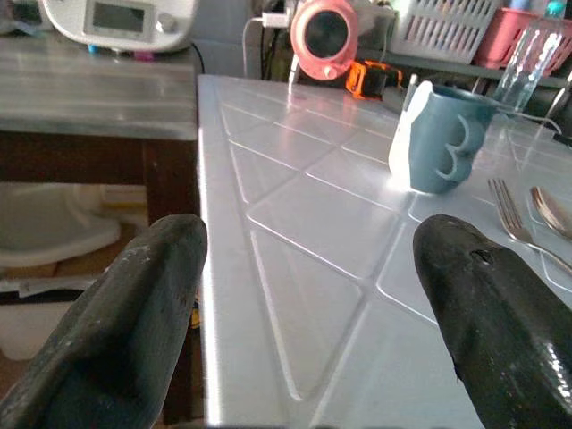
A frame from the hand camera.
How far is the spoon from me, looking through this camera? 32.7 centimeters
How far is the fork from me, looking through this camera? 32.3 centimeters
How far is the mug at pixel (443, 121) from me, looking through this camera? 30.3 centimeters
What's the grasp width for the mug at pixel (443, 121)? 7.3 centimeters
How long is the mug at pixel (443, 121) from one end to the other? 10.8 centimeters
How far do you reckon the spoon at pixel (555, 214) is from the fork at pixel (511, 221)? 4.4 centimeters
